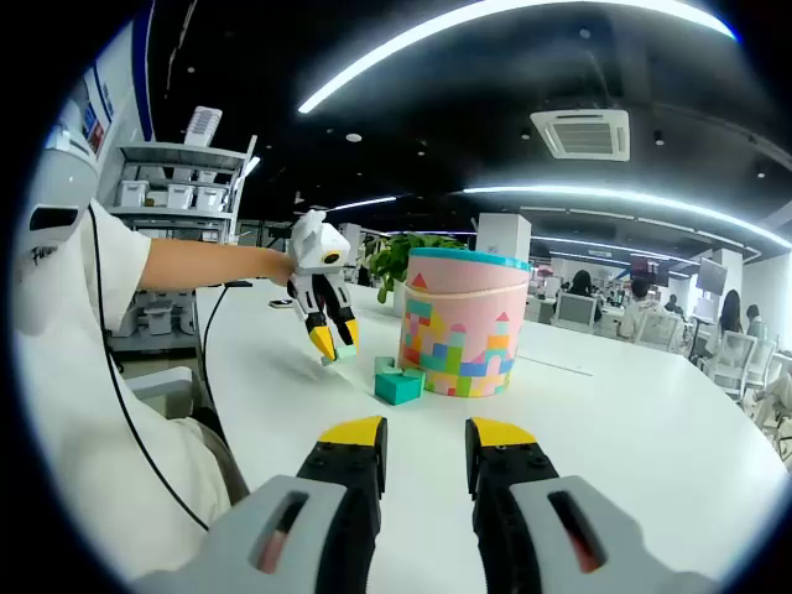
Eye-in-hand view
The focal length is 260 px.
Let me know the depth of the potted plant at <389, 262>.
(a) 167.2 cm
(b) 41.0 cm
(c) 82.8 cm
c
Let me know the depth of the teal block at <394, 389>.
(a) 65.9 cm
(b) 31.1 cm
b
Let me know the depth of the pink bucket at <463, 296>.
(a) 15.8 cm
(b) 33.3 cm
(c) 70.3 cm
b
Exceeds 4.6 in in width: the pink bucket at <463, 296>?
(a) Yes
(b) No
a
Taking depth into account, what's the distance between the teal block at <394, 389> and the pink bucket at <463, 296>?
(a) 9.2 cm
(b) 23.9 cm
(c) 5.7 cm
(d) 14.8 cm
d
